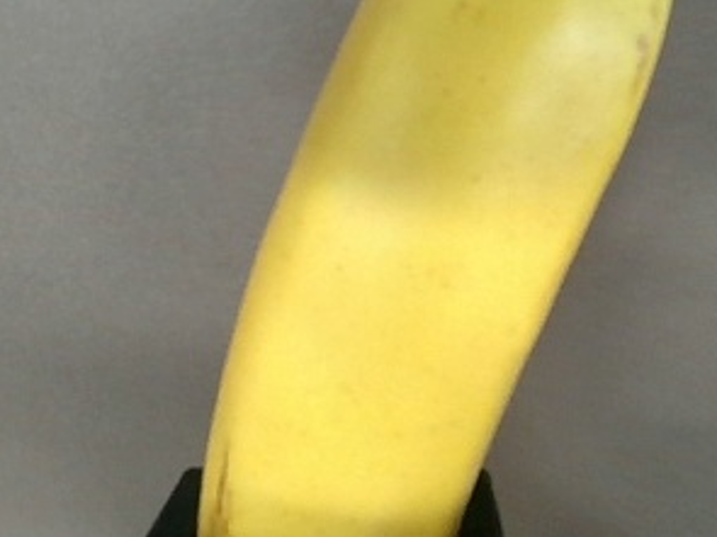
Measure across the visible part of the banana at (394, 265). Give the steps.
Real size ≈ 3.6 cm
Edges: (270, 223), (544, 317)
Apparent size = √((544 − 270)² + (317 − 223)²) = 290 px
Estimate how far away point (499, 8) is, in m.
0.104
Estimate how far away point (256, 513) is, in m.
0.120
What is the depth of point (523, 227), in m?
0.109
